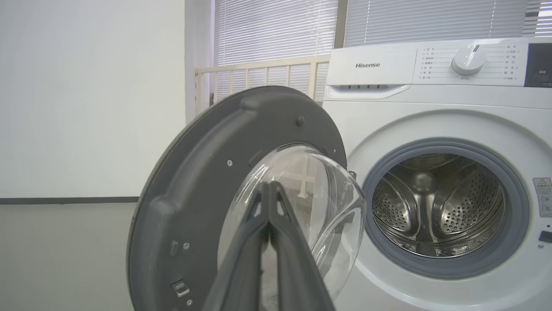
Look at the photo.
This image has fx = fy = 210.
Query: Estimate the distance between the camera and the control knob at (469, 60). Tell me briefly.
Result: Around 41.2 centimetres.
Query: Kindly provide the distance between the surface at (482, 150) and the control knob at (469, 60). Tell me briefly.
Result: About 18.9 centimetres apart.
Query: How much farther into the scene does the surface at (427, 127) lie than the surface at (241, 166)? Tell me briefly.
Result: by 20.7 centimetres
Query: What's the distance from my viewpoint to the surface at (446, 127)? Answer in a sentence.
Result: I'd estimate 45.8 centimetres.
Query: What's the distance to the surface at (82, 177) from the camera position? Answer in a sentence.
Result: The depth is 122.9 centimetres.
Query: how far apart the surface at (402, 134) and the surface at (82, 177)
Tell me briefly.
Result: About 165.3 centimetres apart.
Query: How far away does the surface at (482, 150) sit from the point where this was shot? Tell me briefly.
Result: About 43.0 centimetres.
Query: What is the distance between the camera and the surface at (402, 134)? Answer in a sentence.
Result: It's roughly 50.5 centimetres from the lens.
